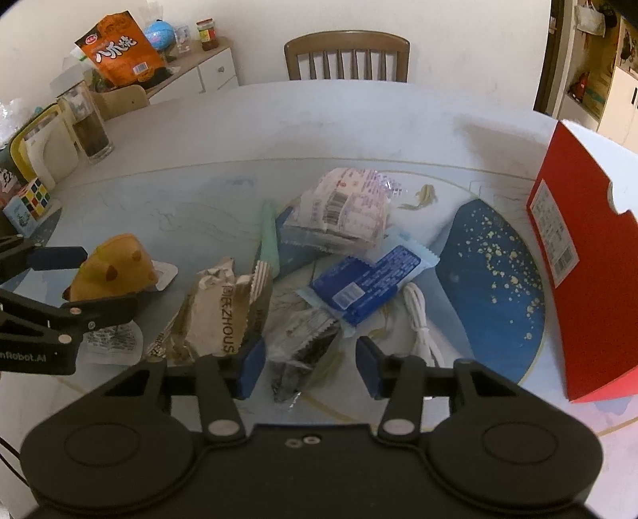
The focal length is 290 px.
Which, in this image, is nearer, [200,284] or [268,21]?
[200,284]

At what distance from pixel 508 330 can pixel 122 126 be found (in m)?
0.771

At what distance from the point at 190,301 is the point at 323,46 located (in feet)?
3.474

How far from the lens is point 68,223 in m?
0.321

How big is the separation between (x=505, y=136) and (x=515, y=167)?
3.59 inches

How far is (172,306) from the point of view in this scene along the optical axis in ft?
0.723

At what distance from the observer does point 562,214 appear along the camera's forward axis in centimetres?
17.9

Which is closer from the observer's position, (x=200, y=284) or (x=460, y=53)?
(x=200, y=284)

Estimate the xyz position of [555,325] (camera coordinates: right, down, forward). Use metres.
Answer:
(0.192, 0.042, 0.174)

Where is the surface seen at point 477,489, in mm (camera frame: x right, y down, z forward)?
(28, 37, 35)

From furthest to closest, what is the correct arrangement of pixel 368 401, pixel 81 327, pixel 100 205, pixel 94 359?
pixel 100 205
pixel 94 359
pixel 368 401
pixel 81 327

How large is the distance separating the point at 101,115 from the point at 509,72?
1441 millimetres

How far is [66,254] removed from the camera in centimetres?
18.5

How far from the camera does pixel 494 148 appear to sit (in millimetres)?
321

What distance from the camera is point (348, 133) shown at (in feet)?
1.151

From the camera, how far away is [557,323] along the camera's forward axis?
17.5 centimetres

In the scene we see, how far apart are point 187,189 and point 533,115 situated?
24.25 inches

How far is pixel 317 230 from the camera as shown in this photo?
0.212 meters

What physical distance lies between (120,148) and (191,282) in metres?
0.409

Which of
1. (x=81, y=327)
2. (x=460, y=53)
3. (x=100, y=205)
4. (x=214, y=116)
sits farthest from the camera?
(x=460, y=53)

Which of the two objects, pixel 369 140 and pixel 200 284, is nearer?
pixel 200 284

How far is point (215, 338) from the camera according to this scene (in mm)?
155

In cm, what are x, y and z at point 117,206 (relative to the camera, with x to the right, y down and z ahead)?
(-25.2, -8.6, 31.9)
